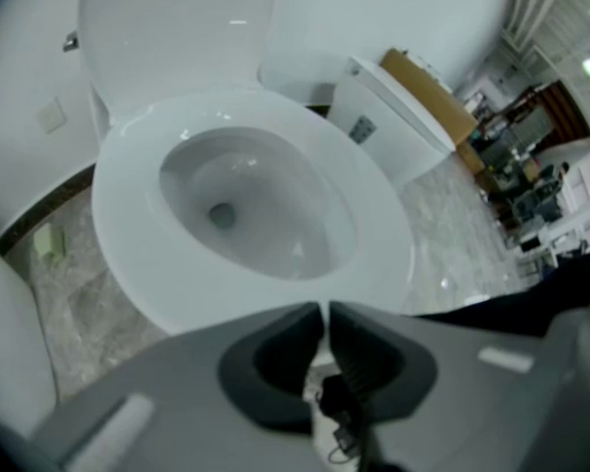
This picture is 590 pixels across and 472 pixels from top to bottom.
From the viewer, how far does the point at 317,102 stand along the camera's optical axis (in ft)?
3.054

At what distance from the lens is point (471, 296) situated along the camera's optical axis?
0.852 metres

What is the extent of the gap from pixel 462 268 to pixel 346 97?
1388 mm

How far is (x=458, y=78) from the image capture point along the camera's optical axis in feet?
5.035

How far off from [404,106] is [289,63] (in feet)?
1.842

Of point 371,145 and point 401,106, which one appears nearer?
point 401,106

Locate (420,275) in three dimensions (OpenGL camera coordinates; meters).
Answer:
(0.667, -0.228, -0.785)

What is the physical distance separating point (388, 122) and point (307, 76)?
0.515m

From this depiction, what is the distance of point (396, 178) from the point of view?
767 millimetres

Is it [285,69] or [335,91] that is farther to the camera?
[335,91]

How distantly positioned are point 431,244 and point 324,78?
121.9 cm

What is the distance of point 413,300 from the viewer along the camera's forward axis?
2.349ft

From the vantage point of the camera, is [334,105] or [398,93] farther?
[334,105]

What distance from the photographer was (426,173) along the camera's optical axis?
4.114 ft

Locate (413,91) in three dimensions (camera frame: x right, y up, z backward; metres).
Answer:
(0.751, 0.943, -0.737)

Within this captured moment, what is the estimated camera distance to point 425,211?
3.314 ft

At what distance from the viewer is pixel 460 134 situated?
26.62 inches

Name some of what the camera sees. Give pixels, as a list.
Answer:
- toilet seat (124,222)
- bowl (228,209)
